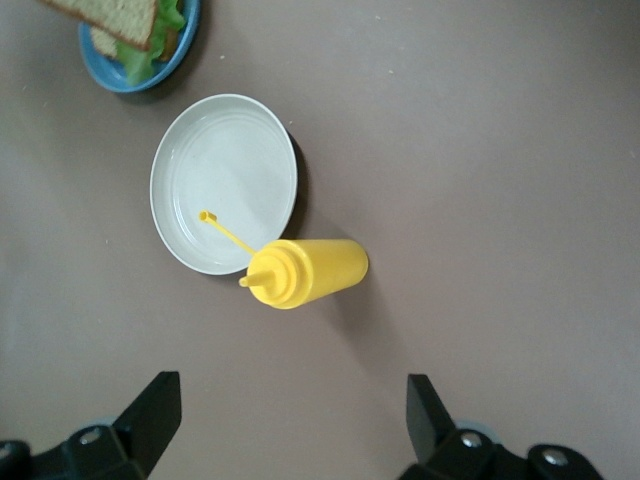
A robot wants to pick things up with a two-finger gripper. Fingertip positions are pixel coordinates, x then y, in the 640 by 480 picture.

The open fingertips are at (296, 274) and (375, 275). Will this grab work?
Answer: No

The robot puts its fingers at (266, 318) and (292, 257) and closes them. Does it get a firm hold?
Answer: Yes

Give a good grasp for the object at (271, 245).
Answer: [[257, 233], [261, 316]]

